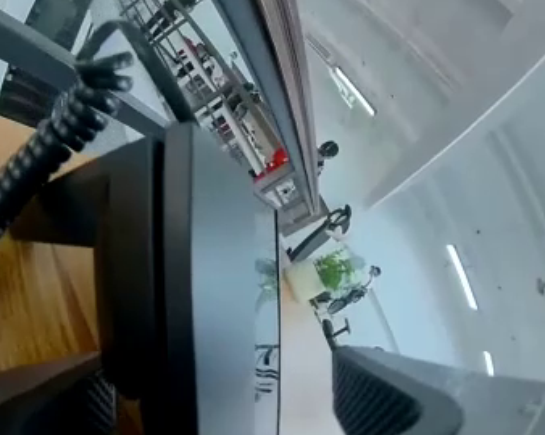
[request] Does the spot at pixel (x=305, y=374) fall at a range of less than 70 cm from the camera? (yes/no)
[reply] Yes.
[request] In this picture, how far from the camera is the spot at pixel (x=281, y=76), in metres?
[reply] 0.332 m.
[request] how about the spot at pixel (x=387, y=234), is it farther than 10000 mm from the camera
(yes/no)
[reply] No.
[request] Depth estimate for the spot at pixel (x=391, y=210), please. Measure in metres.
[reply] 4.738 m.
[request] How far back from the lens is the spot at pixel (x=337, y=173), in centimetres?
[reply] 495.5 cm.
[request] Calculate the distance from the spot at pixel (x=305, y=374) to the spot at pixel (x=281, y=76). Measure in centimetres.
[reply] 49.0 cm.
